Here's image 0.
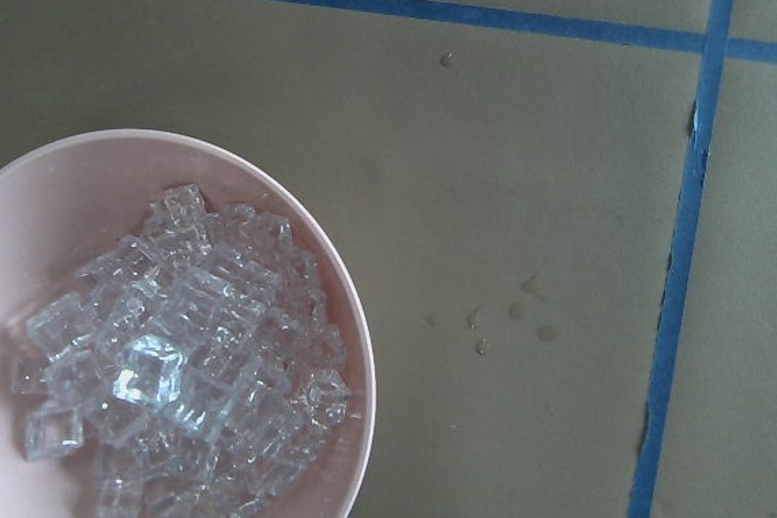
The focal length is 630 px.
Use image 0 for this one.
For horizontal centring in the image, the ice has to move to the right.
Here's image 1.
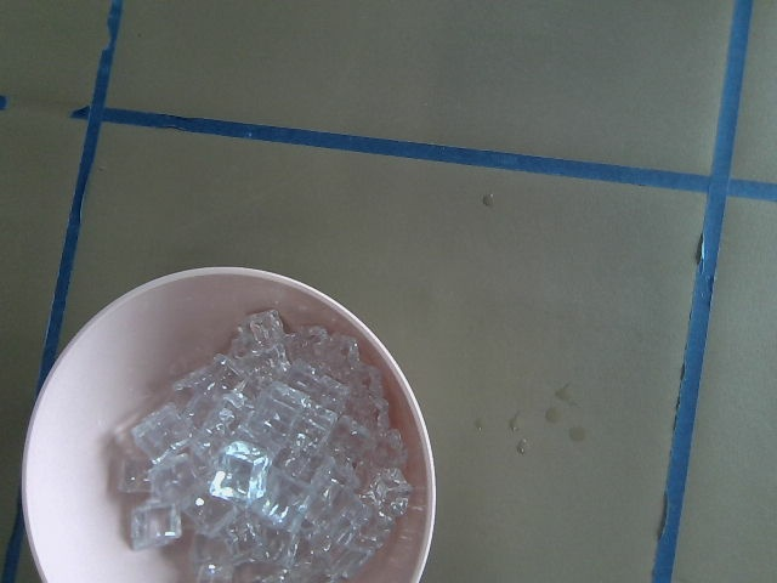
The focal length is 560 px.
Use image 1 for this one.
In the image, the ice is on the left.
